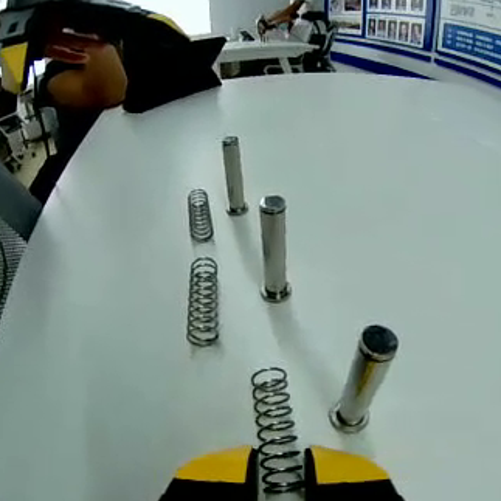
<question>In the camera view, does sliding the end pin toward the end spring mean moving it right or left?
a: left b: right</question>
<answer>a</answer>
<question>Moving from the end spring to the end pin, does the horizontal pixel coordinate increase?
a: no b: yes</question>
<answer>b</answer>
